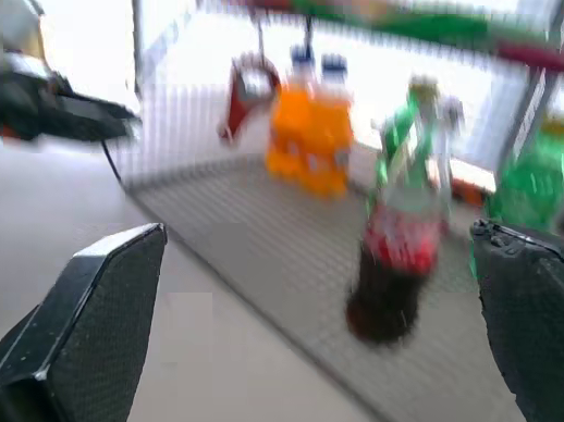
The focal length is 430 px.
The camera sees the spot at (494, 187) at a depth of 0.39 m.
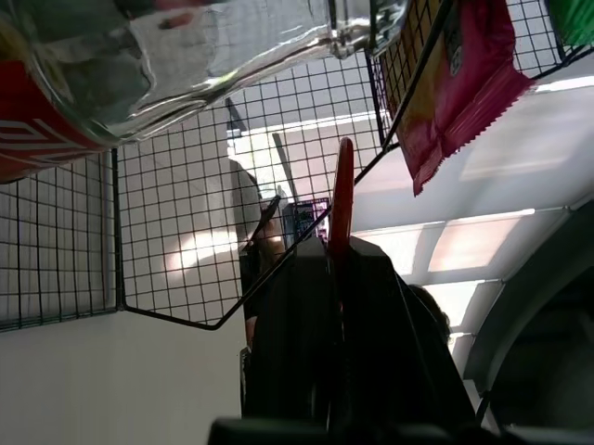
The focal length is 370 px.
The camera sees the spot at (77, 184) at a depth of 0.23 m.
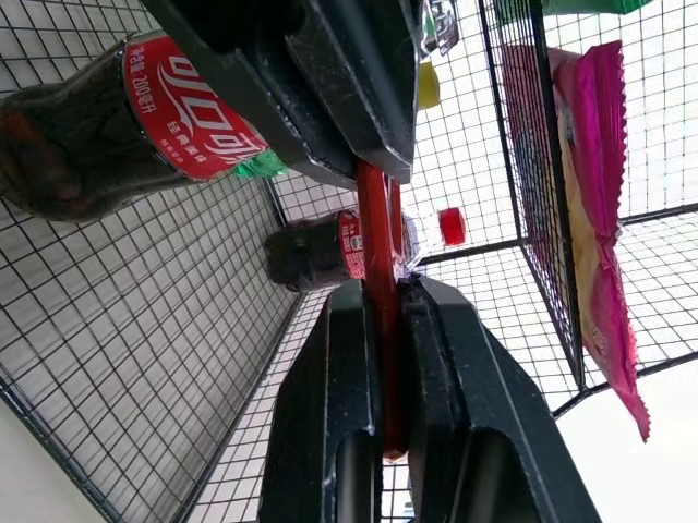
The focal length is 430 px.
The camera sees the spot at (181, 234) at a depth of 0.31 m.
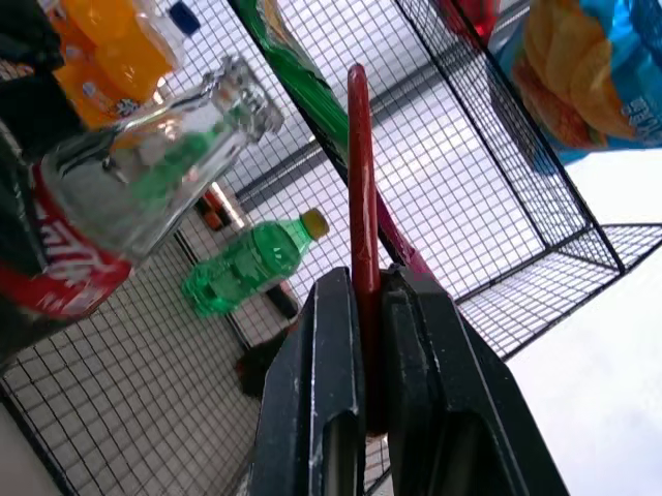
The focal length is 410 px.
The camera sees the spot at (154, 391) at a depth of 0.31 m.
